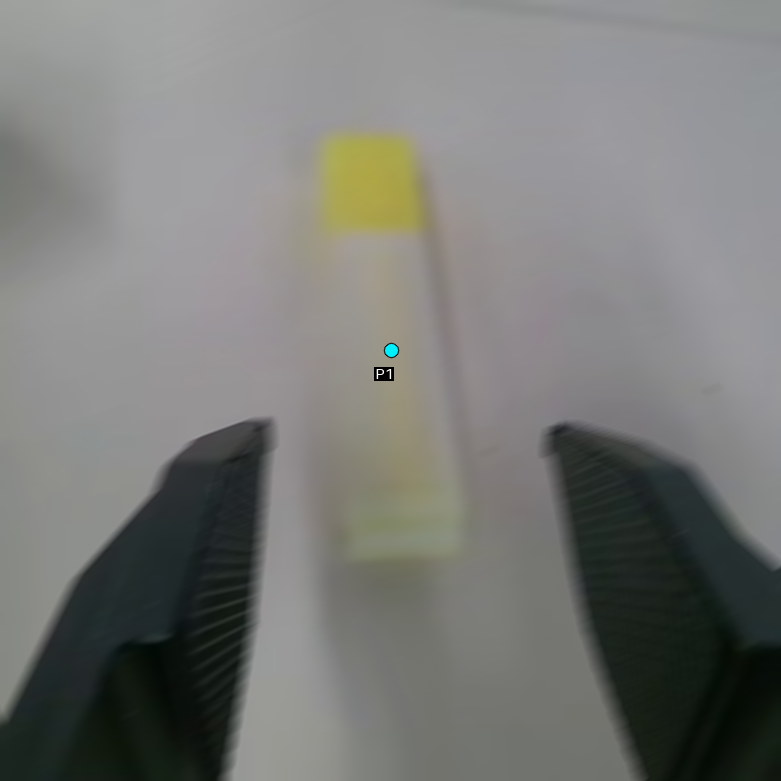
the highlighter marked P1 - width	0.028 m
